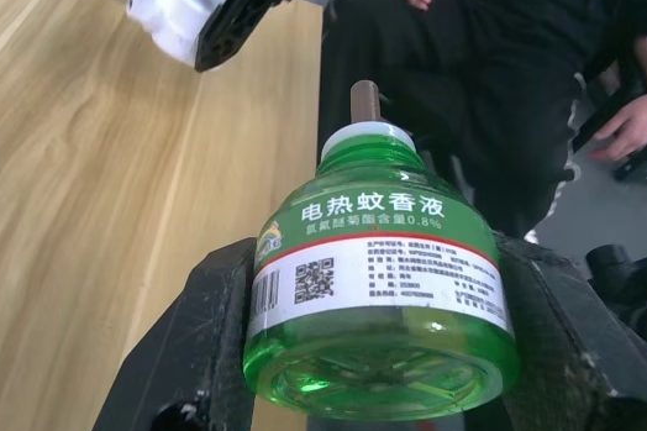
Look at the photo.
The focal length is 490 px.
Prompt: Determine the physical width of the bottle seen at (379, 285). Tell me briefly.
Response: It's about 3.8 centimeters across.

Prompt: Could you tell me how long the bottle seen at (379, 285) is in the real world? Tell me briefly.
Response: Around 5.7 centimeters long.

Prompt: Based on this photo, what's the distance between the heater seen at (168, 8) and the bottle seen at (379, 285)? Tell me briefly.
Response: I'd say 28.8 centimeters.

